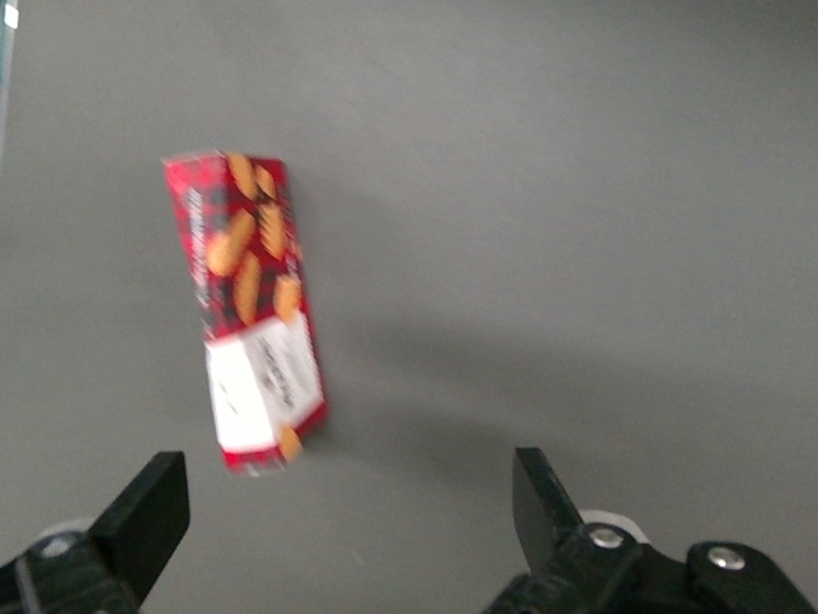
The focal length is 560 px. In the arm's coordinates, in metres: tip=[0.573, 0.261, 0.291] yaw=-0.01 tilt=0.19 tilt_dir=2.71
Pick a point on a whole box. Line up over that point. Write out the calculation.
Whole box: at (244, 309)
Spot straight below the gripper: (431, 309)
Gap right in the picture ≈ -0.122 m
Gap up in the picture ≈ 0.011 m
Picture right, in the arm's axes = (cos(yaw), sin(yaw)) = (cos(-0.01), sin(-0.01)) = (1.000, -0.010)
Picture up, in the arm's axes = (-sin(yaw), cos(yaw)) = (0.010, 1.000)
Move = gap right × picture right + gap up × picture up = -0.122 × (1.000, -0.010) + 0.011 × (0.010, 1.000) = (-0.122, 0.012) m
Target = tip + move = (0.573, 0.261) + (-0.122, 0.012) = (0.451, 0.273) m
Length of the move = √((-0.122)² + 0.012²) = 0.123 m
Lined up to begin with (within 0.02 m)? 0.123 ≥ 0.02, so no
